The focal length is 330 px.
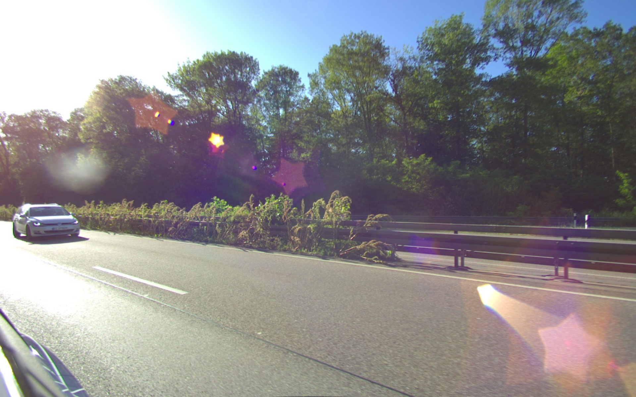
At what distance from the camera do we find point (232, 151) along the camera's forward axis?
191ft

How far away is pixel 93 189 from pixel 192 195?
20.5 m

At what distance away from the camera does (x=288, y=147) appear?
67.5 meters

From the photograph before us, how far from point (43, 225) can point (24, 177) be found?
79.0m

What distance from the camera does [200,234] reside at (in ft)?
44.2

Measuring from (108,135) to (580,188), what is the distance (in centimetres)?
8079

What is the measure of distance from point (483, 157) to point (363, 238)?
54.4 meters

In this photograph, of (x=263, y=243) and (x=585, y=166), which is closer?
(x=263, y=243)

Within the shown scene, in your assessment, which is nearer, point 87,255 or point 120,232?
point 87,255

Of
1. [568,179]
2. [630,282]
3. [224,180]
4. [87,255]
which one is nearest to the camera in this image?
[630,282]

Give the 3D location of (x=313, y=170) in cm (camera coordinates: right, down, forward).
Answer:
(7, -299, 3760)

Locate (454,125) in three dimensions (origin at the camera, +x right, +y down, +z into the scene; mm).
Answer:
(18196, -8951, 42491)

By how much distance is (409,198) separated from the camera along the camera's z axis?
3952 centimetres

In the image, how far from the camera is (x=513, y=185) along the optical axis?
33.7 meters

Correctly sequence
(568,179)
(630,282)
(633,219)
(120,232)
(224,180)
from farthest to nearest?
(224,180) → (568,179) → (633,219) → (120,232) → (630,282)

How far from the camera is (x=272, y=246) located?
10.3 meters

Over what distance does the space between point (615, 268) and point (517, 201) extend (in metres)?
27.4

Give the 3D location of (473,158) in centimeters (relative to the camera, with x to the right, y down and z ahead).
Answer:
(2809, -663, 5789)

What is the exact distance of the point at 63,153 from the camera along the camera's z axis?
3077 inches

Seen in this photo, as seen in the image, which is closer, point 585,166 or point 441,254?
point 441,254

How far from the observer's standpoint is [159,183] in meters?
52.2

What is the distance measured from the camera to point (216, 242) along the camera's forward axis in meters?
12.2

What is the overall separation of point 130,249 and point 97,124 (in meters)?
79.5
